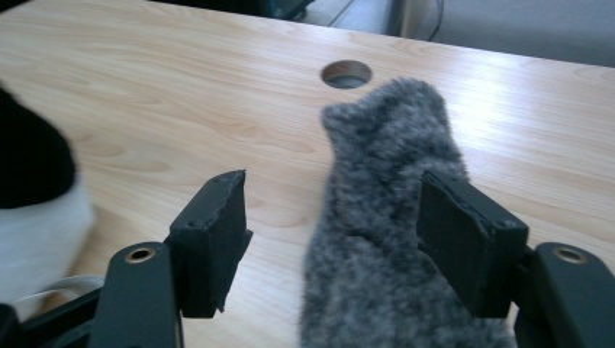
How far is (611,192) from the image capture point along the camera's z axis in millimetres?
197

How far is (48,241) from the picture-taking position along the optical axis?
0.162 meters

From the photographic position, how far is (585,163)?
21.3 centimetres

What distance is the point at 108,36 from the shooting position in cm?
40.1

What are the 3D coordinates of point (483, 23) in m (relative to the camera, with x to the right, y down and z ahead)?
(0.843, -0.714, 1.491)

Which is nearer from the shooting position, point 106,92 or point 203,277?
point 203,277

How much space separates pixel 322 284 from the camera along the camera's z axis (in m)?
0.168

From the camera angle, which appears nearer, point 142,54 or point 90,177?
point 90,177

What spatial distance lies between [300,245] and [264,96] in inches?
6.19

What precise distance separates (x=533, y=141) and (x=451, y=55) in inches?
4.95

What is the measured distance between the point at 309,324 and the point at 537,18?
191.0 cm

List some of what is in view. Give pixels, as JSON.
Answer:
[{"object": "fur", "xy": [385, 202]}]

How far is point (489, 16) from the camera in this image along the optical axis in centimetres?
152.9

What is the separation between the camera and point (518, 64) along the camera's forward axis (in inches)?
11.49

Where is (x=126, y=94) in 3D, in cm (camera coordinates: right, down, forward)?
(-17.8, -7.8, 31.1)

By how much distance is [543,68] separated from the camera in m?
0.284

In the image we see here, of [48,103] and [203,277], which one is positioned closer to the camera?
[203,277]

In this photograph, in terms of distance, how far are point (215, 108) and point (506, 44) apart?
155.1 centimetres
